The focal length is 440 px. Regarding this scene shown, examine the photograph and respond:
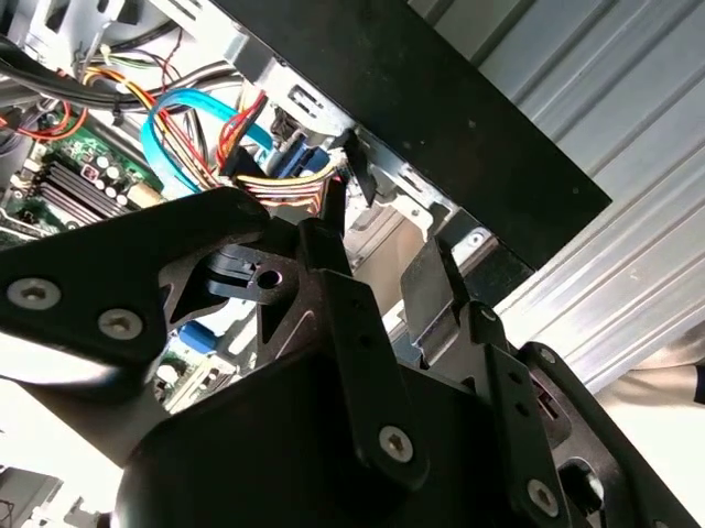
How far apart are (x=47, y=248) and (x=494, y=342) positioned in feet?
0.32

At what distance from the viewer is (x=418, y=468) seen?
0.06m

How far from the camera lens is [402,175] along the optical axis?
15.8cm

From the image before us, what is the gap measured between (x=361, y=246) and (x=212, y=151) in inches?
5.34

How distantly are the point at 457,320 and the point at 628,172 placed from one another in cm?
27.8

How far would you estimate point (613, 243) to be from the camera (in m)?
0.35

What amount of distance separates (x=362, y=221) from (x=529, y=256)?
0.645ft

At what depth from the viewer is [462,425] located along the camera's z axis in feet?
0.27

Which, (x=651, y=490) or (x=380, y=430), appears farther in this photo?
(x=651, y=490)

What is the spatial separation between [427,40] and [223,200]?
0.267 feet

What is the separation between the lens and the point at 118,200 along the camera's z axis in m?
0.32

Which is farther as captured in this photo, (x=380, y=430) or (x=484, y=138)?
(x=484, y=138)

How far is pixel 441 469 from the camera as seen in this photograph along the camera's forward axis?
0.07m

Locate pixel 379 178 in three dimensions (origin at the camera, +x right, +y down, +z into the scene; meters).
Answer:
(0.011, -0.032, 0.168)

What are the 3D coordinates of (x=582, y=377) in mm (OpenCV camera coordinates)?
(219, 110, 410)

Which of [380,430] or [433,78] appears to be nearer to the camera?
[380,430]

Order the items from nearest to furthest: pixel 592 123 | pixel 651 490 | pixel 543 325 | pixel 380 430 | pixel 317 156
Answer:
pixel 380 430
pixel 651 490
pixel 317 156
pixel 592 123
pixel 543 325

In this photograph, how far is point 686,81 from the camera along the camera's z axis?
290 millimetres

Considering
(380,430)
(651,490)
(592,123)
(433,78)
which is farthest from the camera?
(592,123)

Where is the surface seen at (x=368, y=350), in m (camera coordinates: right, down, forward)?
(0.003, 0.016, 0.079)

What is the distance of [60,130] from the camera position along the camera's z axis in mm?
298

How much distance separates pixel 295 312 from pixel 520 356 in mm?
63

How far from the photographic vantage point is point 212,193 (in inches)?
4.06
